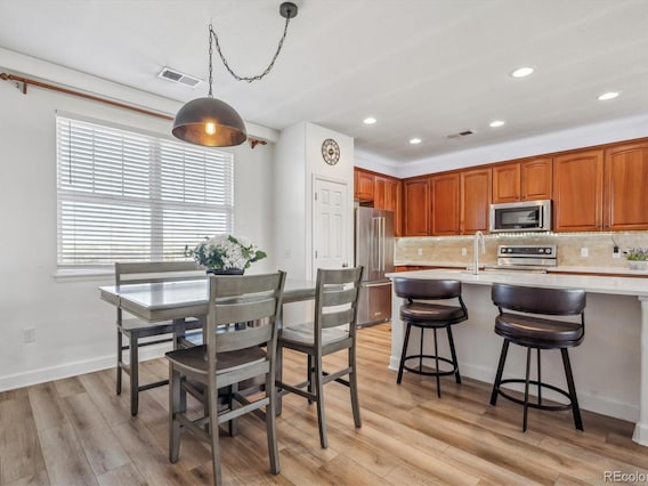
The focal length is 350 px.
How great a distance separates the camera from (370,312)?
5013 millimetres

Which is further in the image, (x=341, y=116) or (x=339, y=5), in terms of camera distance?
(x=341, y=116)

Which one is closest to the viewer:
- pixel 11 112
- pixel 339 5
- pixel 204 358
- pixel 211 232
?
pixel 204 358

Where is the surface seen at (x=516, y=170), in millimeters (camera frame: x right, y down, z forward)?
(2683, -1013, 5006)

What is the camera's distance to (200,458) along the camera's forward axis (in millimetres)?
1822

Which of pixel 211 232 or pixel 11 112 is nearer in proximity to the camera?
pixel 11 112

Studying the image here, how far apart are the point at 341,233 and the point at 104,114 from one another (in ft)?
9.44

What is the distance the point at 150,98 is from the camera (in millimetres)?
3358

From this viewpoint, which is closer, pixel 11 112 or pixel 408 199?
pixel 11 112

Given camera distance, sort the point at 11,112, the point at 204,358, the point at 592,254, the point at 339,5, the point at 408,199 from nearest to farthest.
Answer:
the point at 204,358 → the point at 339,5 → the point at 11,112 → the point at 592,254 → the point at 408,199

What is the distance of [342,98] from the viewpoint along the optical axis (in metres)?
3.52

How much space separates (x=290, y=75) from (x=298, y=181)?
1.36 metres

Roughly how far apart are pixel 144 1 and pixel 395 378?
3.23 metres

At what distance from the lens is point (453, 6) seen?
7.16 ft

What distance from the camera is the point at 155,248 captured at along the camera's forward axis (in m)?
3.51

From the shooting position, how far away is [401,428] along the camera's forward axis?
7.08 feet

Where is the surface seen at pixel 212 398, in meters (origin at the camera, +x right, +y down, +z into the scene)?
(-0.50, 0.70, 1.56)

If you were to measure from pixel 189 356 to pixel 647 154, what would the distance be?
5152mm

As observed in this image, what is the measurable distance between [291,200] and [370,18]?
230 centimetres

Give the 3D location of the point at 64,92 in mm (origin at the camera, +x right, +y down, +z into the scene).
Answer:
(-2213, -1278, 2922)

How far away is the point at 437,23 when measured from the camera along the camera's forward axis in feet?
7.71

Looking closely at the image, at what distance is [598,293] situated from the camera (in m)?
2.34

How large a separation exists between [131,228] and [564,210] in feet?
16.7
